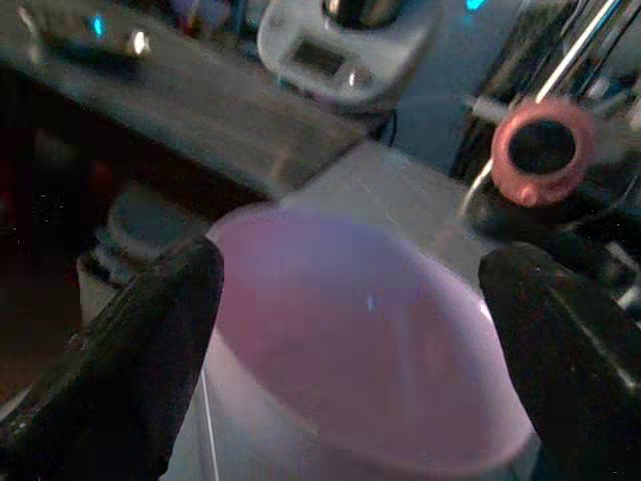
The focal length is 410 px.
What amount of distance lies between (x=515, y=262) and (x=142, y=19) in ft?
3.010

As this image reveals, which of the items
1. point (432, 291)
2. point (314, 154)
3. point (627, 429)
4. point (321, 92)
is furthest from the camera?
point (321, 92)

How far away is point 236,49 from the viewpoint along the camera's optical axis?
0.851 metres

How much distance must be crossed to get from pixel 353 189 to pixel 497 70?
0.577 meters

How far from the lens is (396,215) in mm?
420

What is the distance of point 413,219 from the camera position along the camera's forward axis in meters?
0.427

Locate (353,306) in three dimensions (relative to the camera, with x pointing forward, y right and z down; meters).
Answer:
(0.217, 0.018, 0.038)

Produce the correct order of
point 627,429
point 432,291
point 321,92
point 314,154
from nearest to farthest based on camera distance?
point 627,429 < point 432,291 < point 314,154 < point 321,92

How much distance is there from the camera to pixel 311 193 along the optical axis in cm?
38.8

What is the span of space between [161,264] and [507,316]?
0.074 m

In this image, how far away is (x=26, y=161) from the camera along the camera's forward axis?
36.54 inches

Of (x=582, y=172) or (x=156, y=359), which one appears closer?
(x=156, y=359)

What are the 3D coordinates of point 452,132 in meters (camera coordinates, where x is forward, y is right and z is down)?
(0.902, 0.295, -0.228)

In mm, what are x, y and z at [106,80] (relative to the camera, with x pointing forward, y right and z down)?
(427, -227, -164)

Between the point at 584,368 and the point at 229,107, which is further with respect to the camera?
the point at 229,107

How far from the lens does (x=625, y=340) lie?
6.4cm

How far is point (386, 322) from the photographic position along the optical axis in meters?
0.215

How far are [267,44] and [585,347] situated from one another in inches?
29.50

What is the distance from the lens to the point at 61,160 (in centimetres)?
100.7

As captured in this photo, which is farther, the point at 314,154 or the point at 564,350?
the point at 314,154

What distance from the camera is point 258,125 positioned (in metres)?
0.482

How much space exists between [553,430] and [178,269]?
0.245 feet
